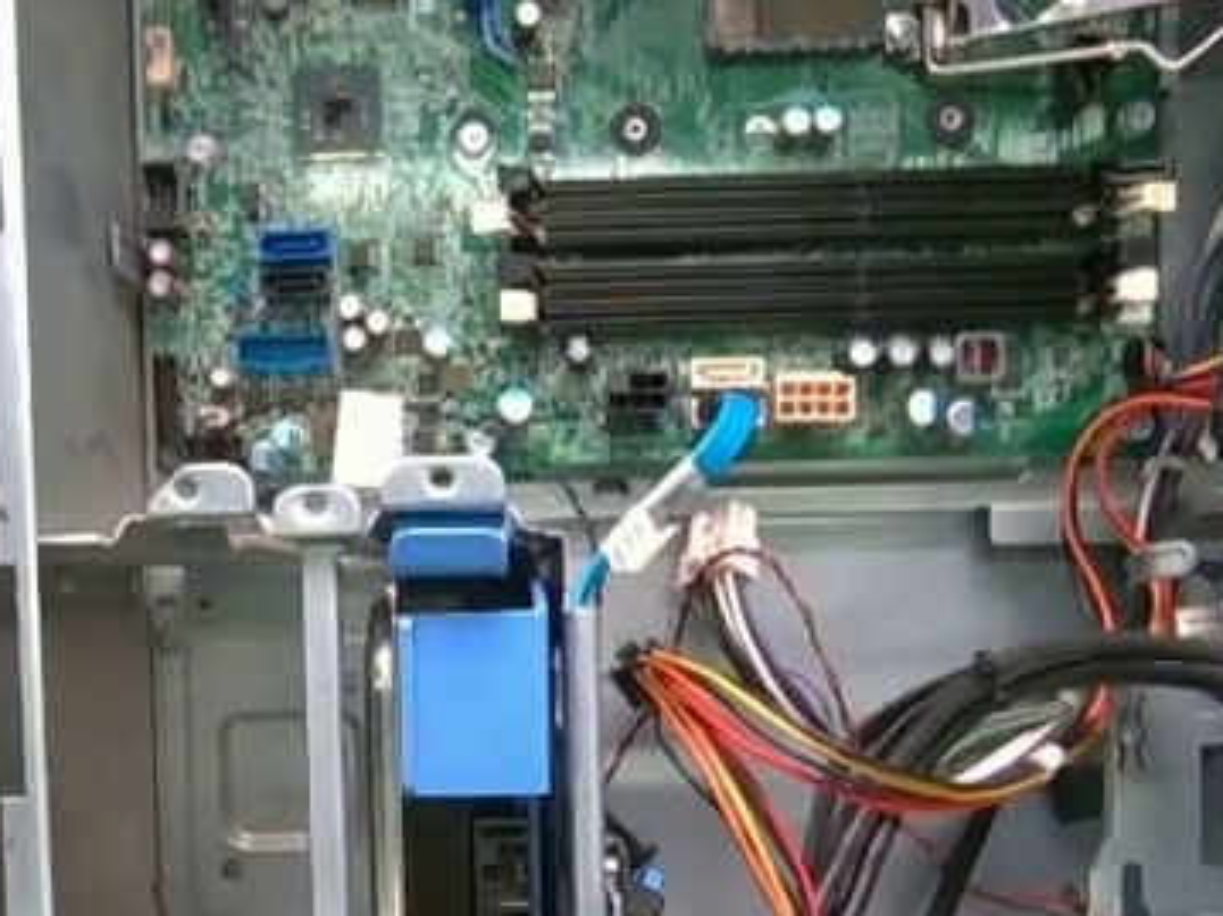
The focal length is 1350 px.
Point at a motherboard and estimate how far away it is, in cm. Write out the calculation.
Location: (556, 137)
Endpoints: (144, 154), (1153, 154)
Apparent size = 1153 - 144 = 1009 px
Actual size ~ 24.1 cm
Distance from the camera = focal length * actual size / apparent size = 1350 * 24.1 / 1009 = 32.2 cm
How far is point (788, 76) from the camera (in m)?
0.321
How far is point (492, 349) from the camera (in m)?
0.326
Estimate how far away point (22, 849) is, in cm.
18.6
